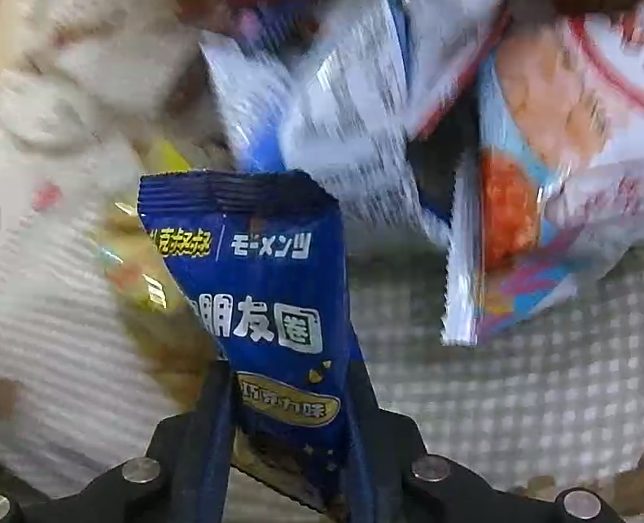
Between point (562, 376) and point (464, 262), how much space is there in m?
0.061

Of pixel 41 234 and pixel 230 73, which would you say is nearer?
pixel 230 73

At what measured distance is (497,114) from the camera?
0.138 m

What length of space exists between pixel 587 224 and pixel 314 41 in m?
0.113

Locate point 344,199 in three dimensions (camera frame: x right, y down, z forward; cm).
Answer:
(0.7, -1.9, 15.4)

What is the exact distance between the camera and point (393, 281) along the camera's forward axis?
0.197 m

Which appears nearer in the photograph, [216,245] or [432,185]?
[216,245]

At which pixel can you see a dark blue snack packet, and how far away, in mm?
(266, 294), 93 mm

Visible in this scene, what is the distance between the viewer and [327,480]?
0.360 ft

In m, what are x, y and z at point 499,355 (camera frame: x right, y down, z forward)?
(0.065, 0.034, 0.172)

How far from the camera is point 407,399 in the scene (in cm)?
18.3

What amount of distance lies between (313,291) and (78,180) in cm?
26.9

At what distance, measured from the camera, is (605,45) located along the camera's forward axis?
12.7cm

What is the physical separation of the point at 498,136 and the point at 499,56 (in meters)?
0.031

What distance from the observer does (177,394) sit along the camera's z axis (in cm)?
20.9

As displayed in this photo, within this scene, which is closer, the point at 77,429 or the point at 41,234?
the point at 77,429

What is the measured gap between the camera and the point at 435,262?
0.626 ft

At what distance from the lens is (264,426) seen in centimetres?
10.8
